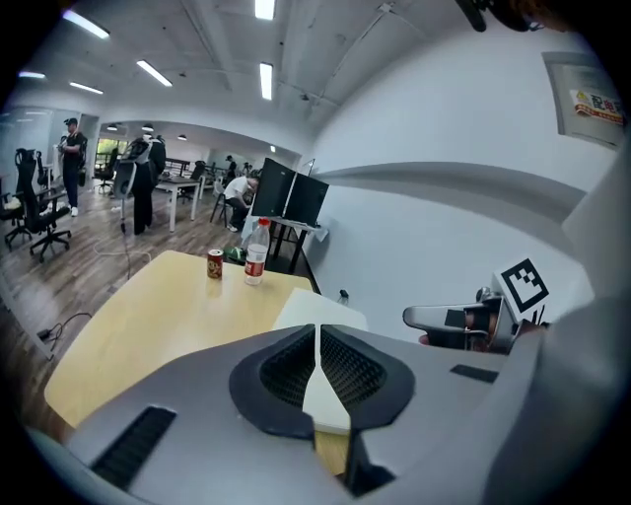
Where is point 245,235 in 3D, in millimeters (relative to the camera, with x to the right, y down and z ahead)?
(-813, -182, 1619)

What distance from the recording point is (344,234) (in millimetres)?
1532

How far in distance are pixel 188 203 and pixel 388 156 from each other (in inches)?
163.59

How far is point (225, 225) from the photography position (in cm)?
252.7

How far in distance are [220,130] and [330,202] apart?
4.295 m

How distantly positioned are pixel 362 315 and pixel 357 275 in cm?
78.9

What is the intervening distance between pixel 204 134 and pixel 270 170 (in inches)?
184.61

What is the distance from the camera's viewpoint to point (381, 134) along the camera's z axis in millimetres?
1018

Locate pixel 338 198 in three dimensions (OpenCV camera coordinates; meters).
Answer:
(0.298, -0.674, 1.845)

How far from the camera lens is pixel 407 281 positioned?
0.774 metres

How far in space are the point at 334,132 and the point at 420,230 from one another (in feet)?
8.029

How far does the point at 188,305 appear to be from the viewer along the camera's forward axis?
31.0 centimetres

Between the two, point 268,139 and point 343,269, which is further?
point 268,139

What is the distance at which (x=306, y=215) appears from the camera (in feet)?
4.996

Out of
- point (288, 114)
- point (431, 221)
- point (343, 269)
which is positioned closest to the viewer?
point (431, 221)

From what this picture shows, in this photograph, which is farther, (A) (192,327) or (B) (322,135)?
(B) (322,135)

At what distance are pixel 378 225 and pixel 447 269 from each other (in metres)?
0.616

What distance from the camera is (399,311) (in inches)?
30.35

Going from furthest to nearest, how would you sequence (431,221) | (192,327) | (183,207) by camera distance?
(183,207) > (431,221) > (192,327)

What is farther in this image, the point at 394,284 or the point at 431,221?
the point at 394,284

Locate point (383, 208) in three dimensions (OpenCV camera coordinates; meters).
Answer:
(0.529, -0.333, 1.085)

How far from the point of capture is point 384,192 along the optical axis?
3.616 feet

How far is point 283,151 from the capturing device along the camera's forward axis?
4.031m
